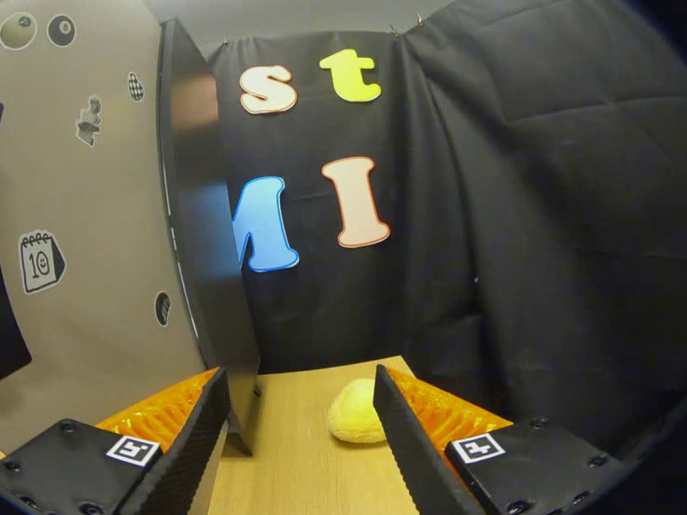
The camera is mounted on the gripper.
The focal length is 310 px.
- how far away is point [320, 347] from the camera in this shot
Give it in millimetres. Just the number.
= 909
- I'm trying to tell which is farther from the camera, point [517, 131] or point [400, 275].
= point [400, 275]
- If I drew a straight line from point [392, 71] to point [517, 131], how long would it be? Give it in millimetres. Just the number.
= 568
